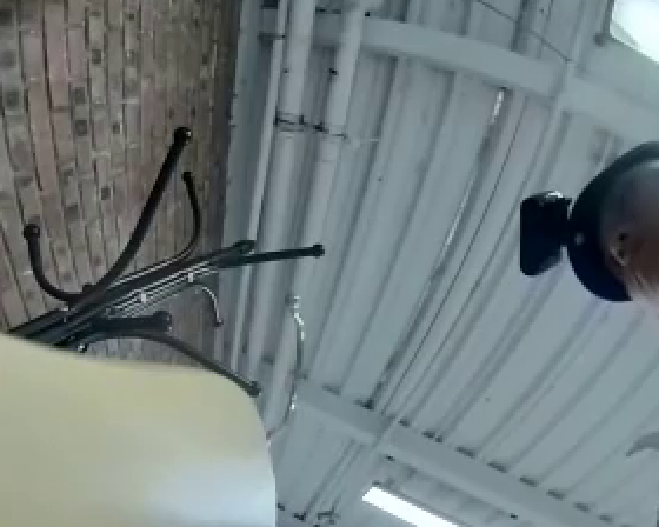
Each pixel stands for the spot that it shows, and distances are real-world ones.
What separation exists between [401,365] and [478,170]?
1125 mm

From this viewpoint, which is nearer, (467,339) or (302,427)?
(467,339)

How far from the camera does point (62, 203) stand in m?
0.74

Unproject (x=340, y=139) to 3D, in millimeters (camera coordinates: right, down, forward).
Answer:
(48, -450, 1342)

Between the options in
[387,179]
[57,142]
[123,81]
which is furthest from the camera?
[387,179]

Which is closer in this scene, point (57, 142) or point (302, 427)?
point (57, 142)

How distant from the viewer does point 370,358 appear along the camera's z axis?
2.14 m

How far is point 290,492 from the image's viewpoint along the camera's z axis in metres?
3.00

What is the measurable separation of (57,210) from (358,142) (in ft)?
4.31

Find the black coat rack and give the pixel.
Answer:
(149,302)

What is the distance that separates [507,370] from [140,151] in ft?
6.53

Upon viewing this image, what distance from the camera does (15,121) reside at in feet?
1.87

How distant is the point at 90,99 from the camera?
29.66 inches

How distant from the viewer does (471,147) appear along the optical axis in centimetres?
158.5

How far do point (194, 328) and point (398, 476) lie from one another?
1893 millimetres

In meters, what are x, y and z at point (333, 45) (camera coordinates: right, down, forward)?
(0.049, -0.865, 1.404)

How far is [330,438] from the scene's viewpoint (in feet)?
8.27

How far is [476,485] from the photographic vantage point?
78.33 inches
